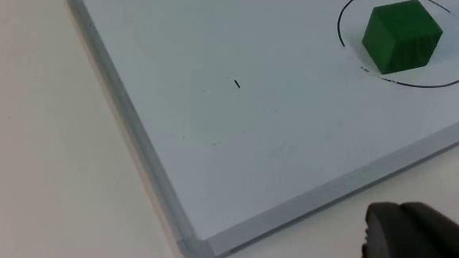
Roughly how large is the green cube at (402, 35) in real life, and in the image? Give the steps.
Real span ≈ 6.9 cm
Edges: (396, 3), (409, 69)
Apparent span = √((409 - 396)² + (69 - 3)²) = 67 px
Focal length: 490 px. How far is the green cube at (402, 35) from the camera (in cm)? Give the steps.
Distance from the camera = focal length · real span / apparent span = 490 · 6.9 / 67 = 50.5 cm
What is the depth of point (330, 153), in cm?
45.2
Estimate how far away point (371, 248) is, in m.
0.12
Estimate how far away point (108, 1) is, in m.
0.61
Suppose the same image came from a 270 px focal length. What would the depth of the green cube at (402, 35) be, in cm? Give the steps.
Distance from the camera = focal length · real span / apparent span = 270 · 6.9 / 67 = 27.8 cm
